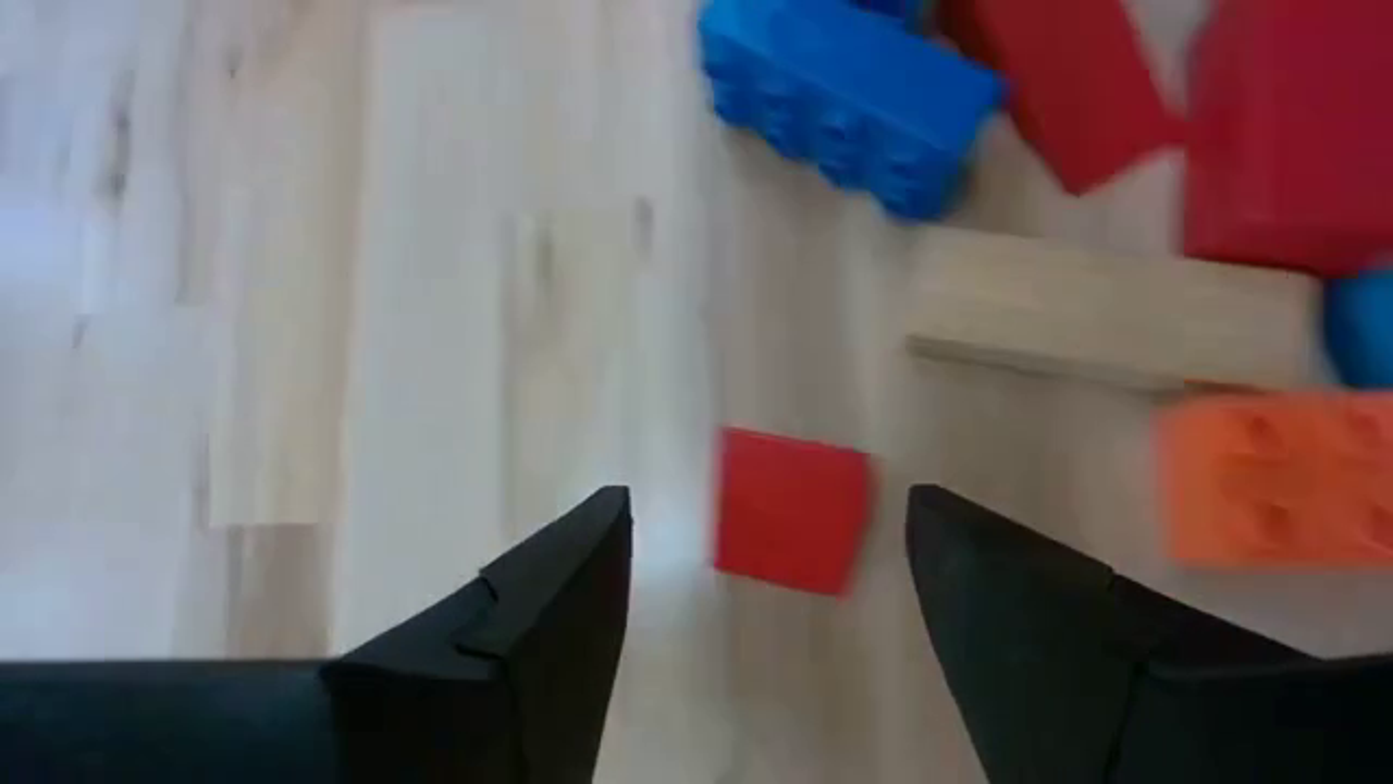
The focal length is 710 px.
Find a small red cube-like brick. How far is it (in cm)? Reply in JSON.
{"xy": [795, 482], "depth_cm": 14.5}
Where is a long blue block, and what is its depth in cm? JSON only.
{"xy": [854, 94], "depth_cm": 14.4}
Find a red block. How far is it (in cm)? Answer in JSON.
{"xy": [1091, 116], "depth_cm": 16.0}
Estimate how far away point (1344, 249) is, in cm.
13.1
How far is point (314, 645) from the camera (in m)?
0.170
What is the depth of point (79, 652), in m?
0.179
